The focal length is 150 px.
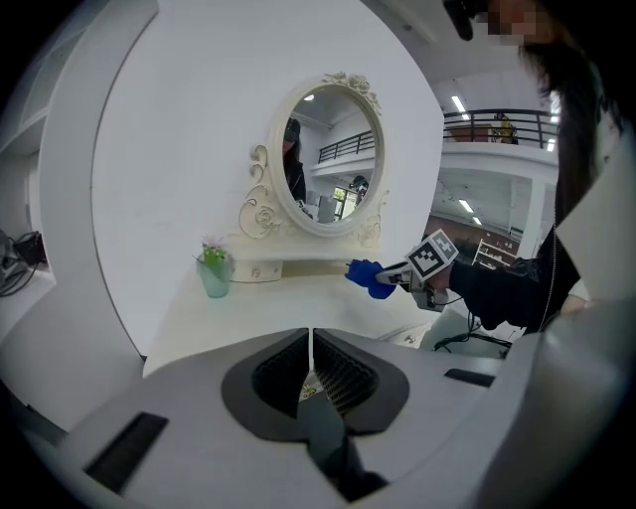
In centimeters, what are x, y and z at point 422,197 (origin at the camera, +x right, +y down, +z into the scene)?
(72.6, -38.6, 84.8)

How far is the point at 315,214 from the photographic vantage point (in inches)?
23.93

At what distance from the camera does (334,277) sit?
584 millimetres

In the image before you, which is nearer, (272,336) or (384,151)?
(272,336)

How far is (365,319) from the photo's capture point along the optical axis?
0.38 metres

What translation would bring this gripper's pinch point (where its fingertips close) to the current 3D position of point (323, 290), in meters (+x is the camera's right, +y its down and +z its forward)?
(0.018, 0.067, 0.371)

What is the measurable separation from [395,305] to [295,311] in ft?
1.12

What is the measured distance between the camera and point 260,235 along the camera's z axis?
50.2 cm

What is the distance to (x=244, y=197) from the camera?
0.44m

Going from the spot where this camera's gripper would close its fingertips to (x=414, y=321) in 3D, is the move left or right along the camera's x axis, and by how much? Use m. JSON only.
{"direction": "right", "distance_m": 0.300}

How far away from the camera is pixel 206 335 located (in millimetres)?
228

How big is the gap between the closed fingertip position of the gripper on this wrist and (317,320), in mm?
258

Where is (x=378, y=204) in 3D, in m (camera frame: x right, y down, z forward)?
(0.300, -0.240, 0.666)

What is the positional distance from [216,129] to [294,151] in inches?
11.20

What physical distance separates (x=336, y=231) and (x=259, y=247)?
0.32 metres

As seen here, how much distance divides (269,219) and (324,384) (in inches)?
18.84

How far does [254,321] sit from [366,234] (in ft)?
2.02

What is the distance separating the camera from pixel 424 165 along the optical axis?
75.4cm

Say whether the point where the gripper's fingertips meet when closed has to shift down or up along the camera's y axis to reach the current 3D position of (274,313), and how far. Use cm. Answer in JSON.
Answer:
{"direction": "down", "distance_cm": 8.9}

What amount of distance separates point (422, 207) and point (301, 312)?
1055mm

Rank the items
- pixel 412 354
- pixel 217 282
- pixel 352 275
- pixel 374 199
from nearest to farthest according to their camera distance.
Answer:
pixel 412 354 → pixel 217 282 → pixel 352 275 → pixel 374 199

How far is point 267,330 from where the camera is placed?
285 mm

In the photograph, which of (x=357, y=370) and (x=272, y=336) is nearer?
(x=357, y=370)

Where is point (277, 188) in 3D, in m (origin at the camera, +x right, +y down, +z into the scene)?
(-0.124, -0.217, 0.460)

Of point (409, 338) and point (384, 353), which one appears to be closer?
point (384, 353)

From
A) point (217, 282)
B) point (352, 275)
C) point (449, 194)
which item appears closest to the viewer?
point (217, 282)

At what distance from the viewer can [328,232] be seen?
2.001 ft
